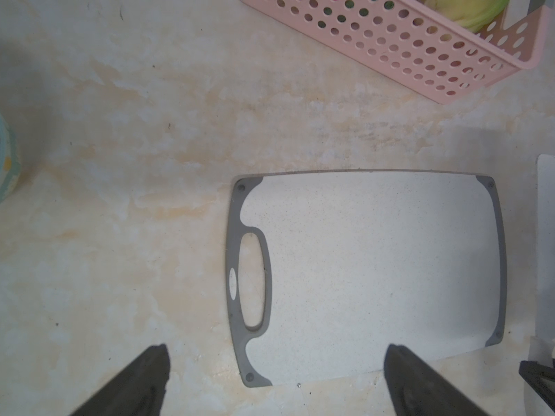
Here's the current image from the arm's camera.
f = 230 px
[request] Please compute the straight-line distance between the pink basket located at (415, 54) and the point at (404, 218). No need to be exact.
[reply] approx. 16 centimeters
[request] The board located at (379, 270) from the point at (144, 334), distance? No need to be exact.
[reply] approx. 25 centimeters
[request] Please verify whether the lens is less than 20 centimeters from the board located at (379, 270).
[reply] nope
